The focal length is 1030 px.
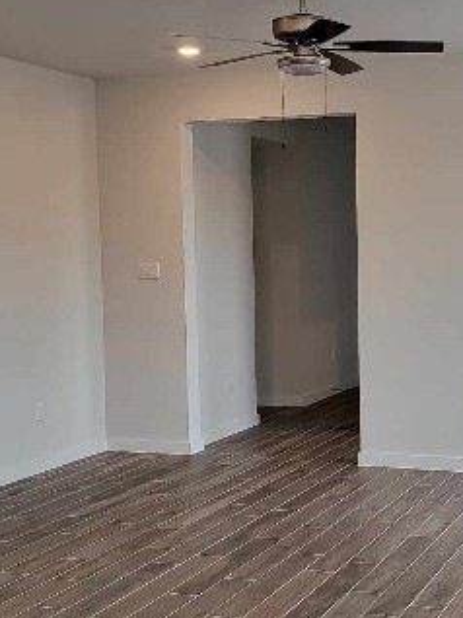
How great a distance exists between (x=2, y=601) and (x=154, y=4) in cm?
269

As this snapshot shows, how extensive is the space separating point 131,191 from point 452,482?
9.51 ft

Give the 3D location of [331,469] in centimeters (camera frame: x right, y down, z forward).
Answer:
(63, 100, 641)

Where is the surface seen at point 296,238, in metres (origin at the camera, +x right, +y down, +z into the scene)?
(0.55, -0.59, 8.66)

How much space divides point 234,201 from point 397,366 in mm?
2081

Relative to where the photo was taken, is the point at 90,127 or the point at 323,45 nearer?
the point at 323,45

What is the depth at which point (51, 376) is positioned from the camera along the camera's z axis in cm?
680

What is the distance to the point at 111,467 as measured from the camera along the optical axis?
6.76 metres

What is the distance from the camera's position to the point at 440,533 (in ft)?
16.1

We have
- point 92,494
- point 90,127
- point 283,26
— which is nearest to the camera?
point 283,26

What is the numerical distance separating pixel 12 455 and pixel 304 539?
2292 mm

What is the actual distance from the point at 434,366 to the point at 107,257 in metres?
2.40

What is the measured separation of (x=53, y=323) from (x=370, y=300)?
6.68 feet

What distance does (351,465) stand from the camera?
21.3 feet

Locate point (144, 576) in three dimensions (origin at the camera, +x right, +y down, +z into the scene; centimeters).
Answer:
(-36, 114, 447)

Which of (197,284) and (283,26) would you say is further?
(197,284)

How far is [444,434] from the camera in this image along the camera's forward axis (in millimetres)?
6262

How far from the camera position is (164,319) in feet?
23.3

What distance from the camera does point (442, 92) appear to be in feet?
19.9

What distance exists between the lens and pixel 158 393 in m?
7.17

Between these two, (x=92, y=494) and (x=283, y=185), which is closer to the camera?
(x=92, y=494)

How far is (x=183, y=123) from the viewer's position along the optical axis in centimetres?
690

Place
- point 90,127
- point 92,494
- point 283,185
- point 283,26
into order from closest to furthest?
1. point 283,26
2. point 92,494
3. point 90,127
4. point 283,185
